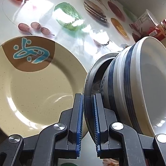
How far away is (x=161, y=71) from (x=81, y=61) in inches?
6.11

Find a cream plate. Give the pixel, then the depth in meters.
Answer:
(34,87), 0.172 meters

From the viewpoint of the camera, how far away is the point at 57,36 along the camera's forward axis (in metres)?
0.257

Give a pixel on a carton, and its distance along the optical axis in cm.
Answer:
[145,22], 52.2 cm

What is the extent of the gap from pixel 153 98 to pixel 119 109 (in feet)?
0.252

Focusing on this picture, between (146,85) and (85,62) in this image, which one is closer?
(146,85)

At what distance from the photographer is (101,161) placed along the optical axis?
215 millimetres

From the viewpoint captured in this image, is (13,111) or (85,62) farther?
(85,62)

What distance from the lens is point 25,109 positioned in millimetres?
155

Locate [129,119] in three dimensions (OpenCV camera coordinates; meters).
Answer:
(0.032, 0.026, 0.096)

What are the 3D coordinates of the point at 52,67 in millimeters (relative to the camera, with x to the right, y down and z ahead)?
(-43, -20, 198)

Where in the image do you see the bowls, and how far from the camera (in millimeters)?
[150, 82], 155 millimeters

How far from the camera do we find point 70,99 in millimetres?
200

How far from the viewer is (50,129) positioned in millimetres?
79

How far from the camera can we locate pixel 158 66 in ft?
0.506

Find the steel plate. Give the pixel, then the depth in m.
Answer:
[92,77], 0.135 m

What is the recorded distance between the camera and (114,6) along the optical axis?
52.1 cm

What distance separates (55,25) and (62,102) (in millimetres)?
160

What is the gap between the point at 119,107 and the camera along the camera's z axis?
100 millimetres

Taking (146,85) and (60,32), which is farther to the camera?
(60,32)

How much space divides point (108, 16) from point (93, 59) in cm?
23.1
